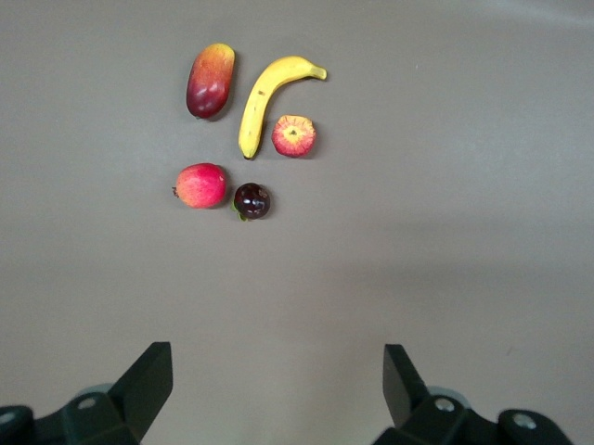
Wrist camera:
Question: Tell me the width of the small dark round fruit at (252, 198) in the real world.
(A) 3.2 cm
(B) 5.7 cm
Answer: B

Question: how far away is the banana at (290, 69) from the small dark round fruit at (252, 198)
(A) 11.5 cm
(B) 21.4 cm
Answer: B

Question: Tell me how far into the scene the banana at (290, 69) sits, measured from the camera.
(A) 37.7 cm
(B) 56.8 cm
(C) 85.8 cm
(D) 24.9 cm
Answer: B

